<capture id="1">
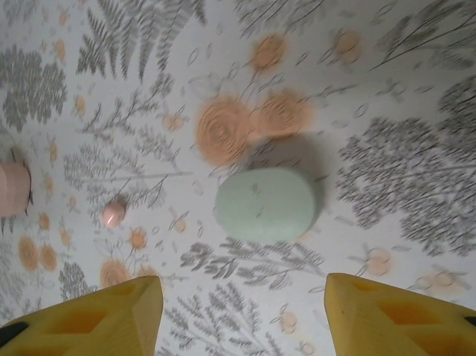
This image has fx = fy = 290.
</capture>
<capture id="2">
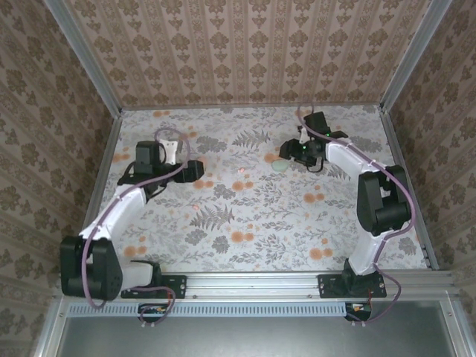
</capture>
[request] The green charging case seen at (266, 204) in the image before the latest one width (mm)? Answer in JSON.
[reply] {"result_mm": 41}
